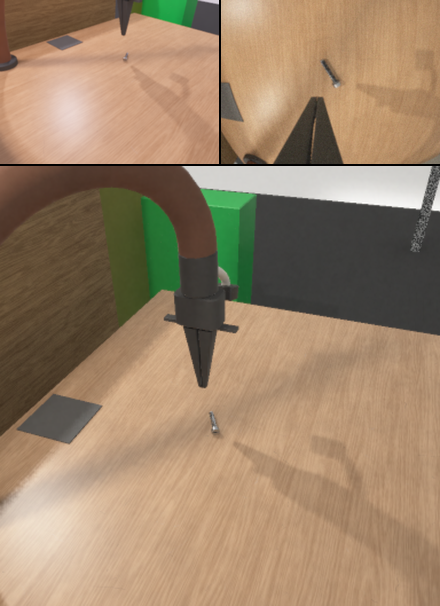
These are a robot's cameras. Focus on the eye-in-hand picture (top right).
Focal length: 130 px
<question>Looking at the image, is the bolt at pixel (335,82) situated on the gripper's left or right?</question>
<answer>right</answer>
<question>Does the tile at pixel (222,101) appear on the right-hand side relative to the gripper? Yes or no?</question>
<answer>No</answer>
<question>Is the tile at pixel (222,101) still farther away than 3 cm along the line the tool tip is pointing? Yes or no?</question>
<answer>Yes</answer>
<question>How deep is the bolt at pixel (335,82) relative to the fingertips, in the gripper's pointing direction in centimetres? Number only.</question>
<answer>7.4</answer>
